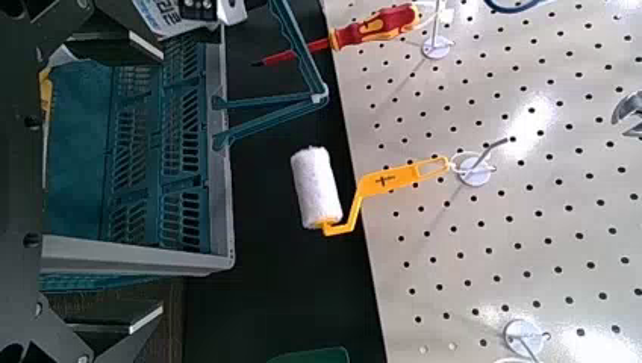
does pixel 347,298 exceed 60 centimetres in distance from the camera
no
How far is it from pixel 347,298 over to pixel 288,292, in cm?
7.5 centimetres
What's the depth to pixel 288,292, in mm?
Roughly 409 millimetres.
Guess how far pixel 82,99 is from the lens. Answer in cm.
It's about 36.2 centimetres away.
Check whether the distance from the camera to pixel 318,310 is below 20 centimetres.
no
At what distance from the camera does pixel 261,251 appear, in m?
It's about 0.431 metres away.
